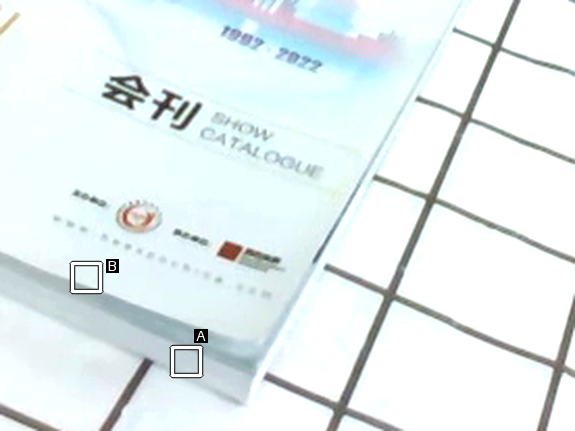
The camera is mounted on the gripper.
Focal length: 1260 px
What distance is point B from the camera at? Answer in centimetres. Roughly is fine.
31 cm

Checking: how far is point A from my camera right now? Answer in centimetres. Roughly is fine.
31 cm

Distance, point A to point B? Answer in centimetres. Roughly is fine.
3 cm

